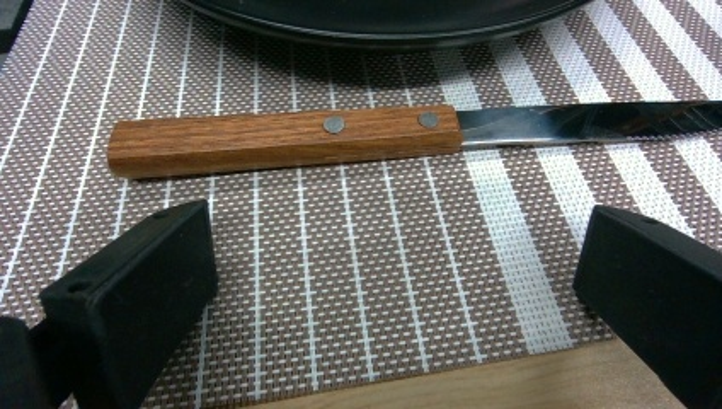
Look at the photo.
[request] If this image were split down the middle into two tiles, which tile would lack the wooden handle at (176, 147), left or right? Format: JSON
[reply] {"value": "right"}
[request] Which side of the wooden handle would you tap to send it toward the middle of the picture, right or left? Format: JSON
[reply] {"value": "left"}
